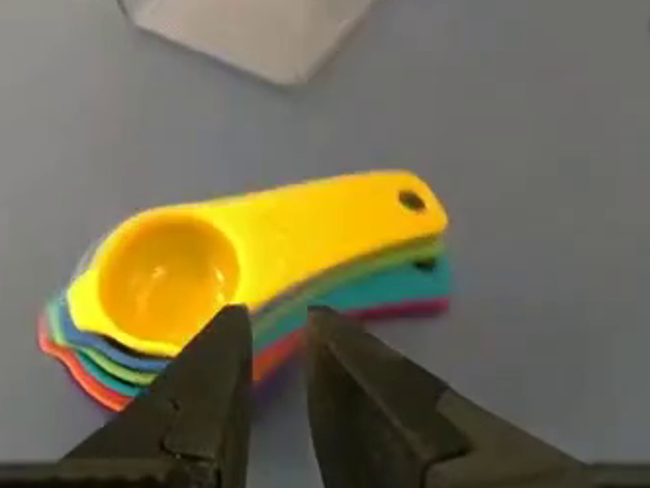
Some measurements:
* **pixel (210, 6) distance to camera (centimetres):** 38
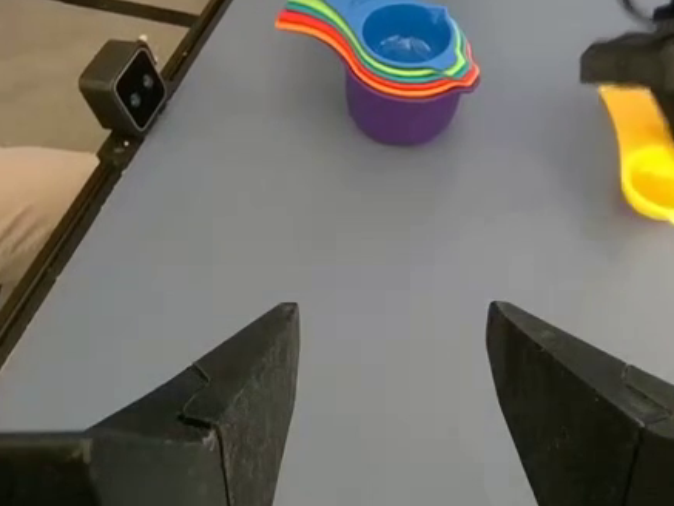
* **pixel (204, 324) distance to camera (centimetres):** 29
